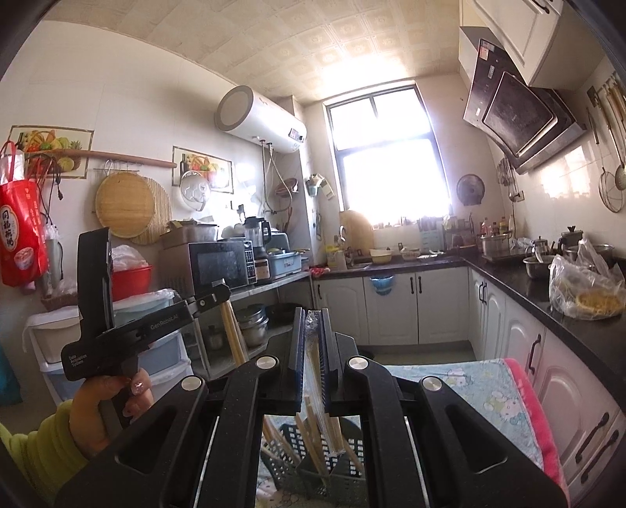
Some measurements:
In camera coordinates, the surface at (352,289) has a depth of 1.87 metres.
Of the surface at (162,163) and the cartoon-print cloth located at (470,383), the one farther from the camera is the surface at (162,163).
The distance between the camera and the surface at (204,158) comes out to 1.54 metres.
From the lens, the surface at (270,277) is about 1.54 metres away.
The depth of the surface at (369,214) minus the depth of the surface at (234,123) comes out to 0.86 metres.
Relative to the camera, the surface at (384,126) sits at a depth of 2.27 metres.
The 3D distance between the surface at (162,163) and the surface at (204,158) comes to 0.38 metres.
